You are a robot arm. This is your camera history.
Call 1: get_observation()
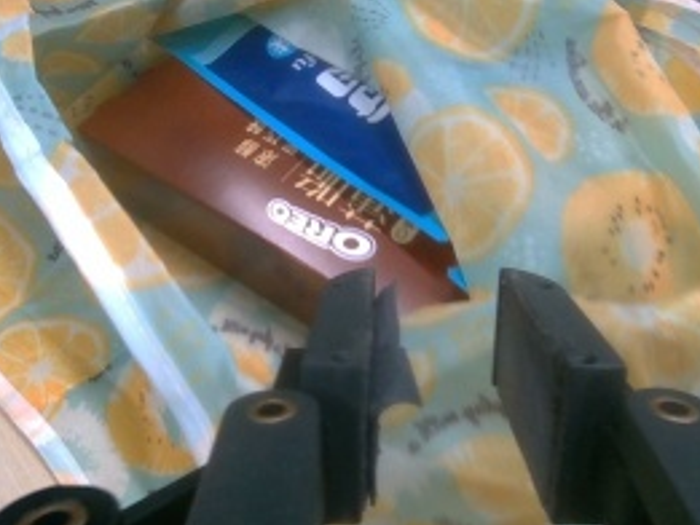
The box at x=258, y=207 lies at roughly 21 cm from the camera.
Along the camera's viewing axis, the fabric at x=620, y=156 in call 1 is 19 cm out.
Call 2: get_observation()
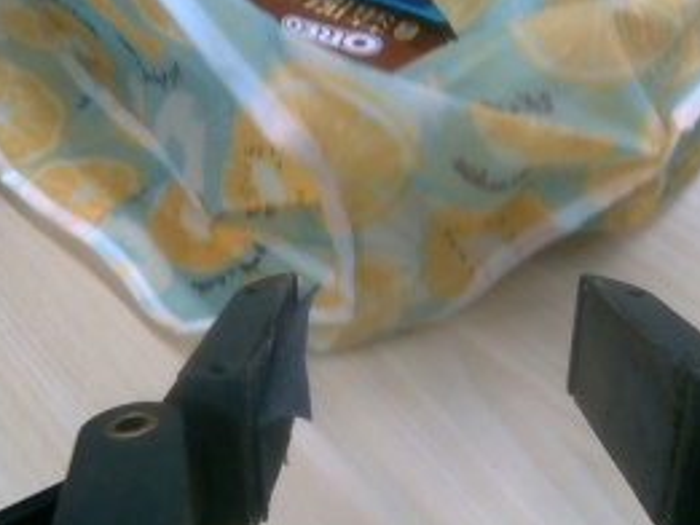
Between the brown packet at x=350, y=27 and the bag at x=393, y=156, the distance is 8 cm.
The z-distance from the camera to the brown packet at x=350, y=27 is 22 cm.
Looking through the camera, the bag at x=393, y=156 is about 17 cm away.
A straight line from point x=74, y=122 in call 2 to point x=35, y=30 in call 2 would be 4 cm long.
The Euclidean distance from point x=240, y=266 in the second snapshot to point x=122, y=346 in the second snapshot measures 5 cm.
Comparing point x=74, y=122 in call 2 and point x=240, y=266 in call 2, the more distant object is point x=74, y=122 in call 2.
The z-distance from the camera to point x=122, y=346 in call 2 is 21 cm.
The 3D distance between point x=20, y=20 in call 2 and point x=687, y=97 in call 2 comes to 27 cm.
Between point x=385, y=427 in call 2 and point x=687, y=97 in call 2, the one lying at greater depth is point x=687, y=97 in call 2.
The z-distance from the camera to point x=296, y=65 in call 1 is 24 cm.
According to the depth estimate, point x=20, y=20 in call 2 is 25 cm from the camera.
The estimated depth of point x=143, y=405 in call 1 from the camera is 21 cm.
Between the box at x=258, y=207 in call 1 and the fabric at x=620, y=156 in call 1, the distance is 12 cm.
